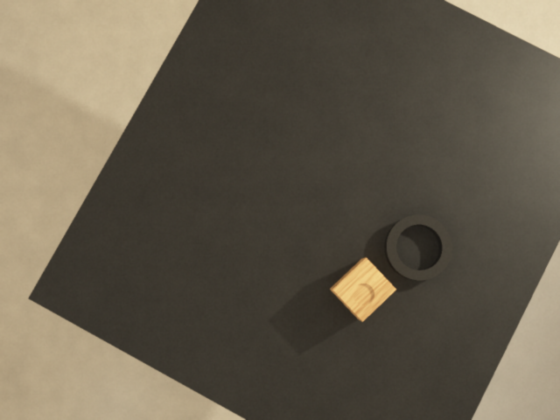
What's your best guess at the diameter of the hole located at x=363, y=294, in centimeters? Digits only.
3.5
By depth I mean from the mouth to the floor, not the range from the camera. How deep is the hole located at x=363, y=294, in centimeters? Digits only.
0.3
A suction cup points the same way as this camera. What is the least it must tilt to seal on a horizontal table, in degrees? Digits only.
6
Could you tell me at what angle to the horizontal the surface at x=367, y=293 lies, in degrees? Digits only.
1
